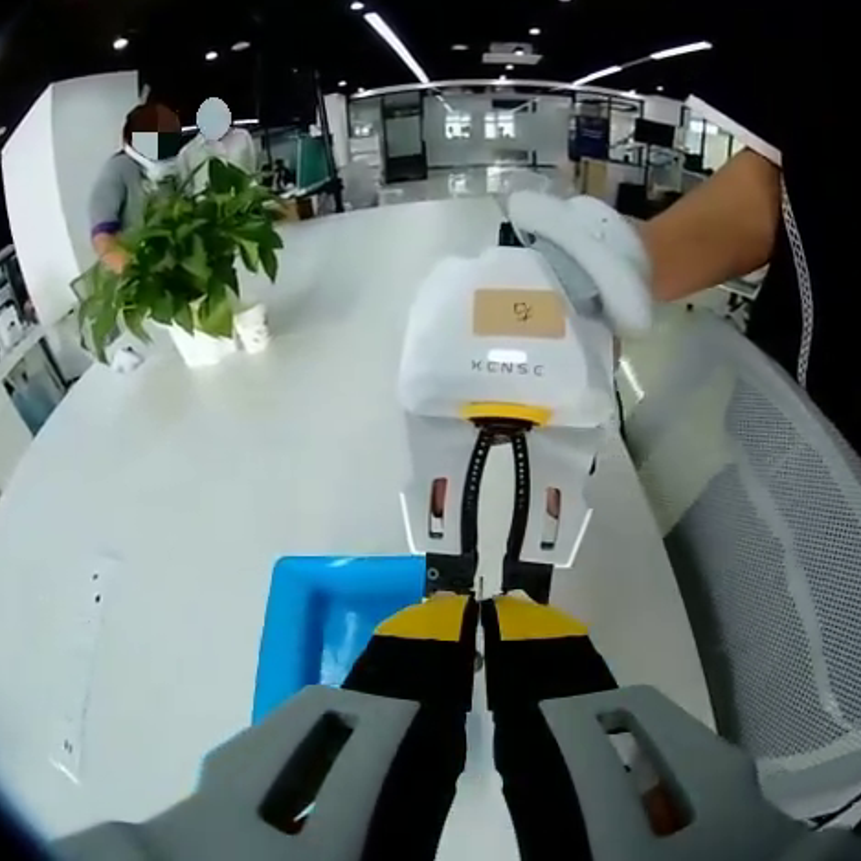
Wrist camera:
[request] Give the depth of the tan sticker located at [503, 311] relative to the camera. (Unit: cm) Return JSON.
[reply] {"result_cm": 10.4}
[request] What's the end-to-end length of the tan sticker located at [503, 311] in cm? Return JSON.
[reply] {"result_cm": 2.5}
